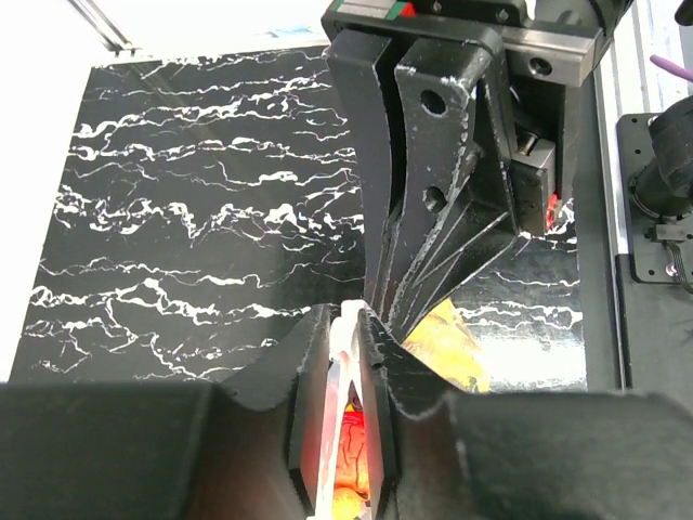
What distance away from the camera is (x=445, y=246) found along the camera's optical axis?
16.8 centimetres

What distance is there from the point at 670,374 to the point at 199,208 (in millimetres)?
572

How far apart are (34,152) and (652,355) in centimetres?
80.6

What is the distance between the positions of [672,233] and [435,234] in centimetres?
43.1

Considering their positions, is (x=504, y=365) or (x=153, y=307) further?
(x=153, y=307)

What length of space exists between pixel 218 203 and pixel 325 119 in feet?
0.596

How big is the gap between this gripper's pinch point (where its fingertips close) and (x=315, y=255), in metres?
0.372

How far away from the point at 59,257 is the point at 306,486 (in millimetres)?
646

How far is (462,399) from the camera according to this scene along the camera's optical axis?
3.3cm

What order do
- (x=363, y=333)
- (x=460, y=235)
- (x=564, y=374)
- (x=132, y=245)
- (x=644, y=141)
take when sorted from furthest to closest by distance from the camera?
(x=132, y=245)
(x=644, y=141)
(x=564, y=374)
(x=460, y=235)
(x=363, y=333)

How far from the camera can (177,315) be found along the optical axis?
1.737 ft

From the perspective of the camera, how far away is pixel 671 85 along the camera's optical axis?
0.493 m

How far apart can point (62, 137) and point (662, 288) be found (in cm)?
81.1

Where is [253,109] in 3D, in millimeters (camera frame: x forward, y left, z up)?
(591, 132, 217)

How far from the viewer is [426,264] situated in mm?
166

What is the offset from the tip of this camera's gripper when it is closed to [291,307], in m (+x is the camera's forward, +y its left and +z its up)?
(0.356, 0.065, -0.032)

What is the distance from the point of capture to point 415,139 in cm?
12.4

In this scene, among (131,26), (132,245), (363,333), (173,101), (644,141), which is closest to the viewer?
(363,333)

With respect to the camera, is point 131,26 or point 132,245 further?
point 131,26

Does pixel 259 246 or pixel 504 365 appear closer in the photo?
pixel 504 365

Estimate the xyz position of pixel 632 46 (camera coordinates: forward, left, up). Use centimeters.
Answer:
(51.6, -35.2, 26.9)

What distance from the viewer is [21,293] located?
1.860ft

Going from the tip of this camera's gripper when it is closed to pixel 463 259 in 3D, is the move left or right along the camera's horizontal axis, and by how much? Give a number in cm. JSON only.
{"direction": "right", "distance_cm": 5.2}

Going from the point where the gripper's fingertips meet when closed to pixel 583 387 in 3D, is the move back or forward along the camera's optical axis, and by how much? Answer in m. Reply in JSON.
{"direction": "forward", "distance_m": 0.280}

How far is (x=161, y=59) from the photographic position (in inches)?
25.51

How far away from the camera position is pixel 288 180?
552 millimetres

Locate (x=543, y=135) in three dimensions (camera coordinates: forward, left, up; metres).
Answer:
(0.141, -0.065, 0.043)
